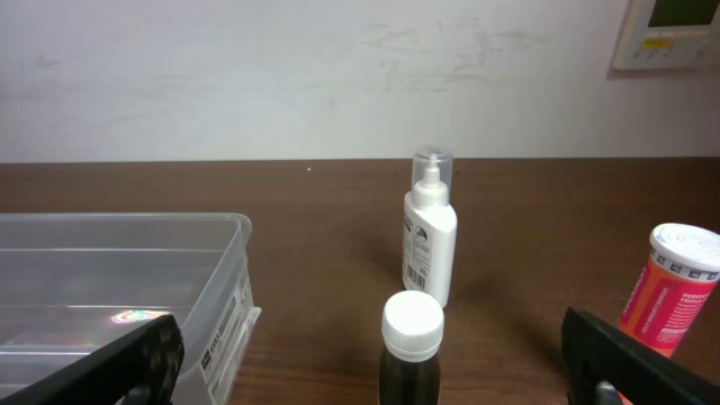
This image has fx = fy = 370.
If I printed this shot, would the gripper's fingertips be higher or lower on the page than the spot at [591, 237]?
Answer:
Lower
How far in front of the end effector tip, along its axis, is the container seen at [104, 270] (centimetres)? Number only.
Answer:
19.4
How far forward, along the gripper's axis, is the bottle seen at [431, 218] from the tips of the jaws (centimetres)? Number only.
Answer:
17.9
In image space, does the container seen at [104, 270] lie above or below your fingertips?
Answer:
Above
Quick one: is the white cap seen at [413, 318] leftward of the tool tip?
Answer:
No
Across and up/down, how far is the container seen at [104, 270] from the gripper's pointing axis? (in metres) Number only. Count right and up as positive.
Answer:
(-0.226, -0.119)
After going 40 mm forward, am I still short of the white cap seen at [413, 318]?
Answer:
Yes
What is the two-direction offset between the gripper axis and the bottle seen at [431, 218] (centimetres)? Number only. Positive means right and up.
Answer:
(+5.6, -5.8)
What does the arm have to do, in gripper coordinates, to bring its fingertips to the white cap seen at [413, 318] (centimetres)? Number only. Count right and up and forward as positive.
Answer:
(+2.7, -5.4, +6.5)
